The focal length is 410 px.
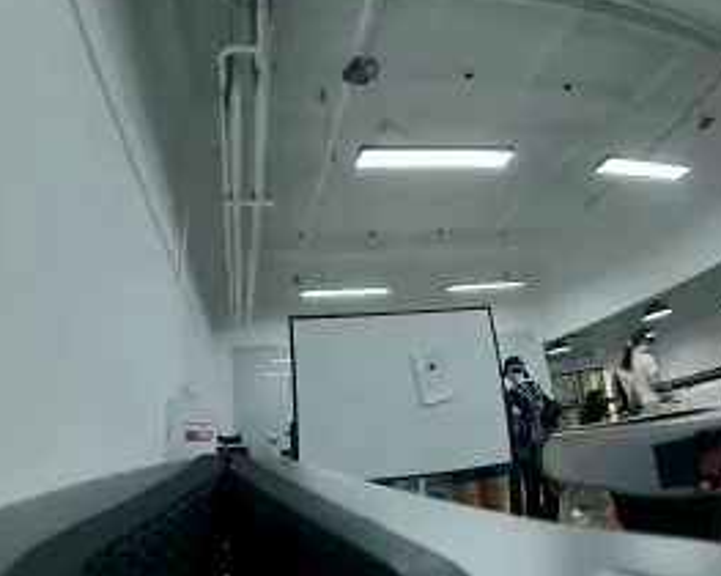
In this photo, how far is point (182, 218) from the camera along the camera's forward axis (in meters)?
2.76

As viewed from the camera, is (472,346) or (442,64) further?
(442,64)

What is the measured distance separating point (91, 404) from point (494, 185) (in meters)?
4.76

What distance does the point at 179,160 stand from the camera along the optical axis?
2.63m

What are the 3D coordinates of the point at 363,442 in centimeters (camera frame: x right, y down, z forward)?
(3.8, 77.6, 208.3)

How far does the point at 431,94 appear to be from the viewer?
10.908ft

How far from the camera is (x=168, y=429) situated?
1997 mm

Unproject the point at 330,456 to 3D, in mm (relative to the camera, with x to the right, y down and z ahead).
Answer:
(-119, 838, 2023)

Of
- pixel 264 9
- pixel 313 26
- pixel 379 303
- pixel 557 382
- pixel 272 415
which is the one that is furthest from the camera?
pixel 557 382

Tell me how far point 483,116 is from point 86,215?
3.59 m

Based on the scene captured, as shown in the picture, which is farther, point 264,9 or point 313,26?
point 313,26

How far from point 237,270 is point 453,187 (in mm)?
2591

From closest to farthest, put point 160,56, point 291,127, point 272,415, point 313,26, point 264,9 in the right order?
point 264,9
point 160,56
point 313,26
point 291,127
point 272,415

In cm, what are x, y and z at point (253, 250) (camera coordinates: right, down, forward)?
(-93.3, -33.0, 358.7)

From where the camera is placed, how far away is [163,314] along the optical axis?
201.9cm

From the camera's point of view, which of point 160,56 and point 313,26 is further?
point 313,26

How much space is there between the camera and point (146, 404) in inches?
62.62

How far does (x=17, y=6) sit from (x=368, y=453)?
219.9 centimetres

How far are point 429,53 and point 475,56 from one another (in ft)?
1.27

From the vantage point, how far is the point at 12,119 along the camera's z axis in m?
0.53

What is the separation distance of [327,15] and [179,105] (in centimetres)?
115.5

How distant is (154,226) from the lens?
1.81 metres

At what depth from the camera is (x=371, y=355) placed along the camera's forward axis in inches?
87.94
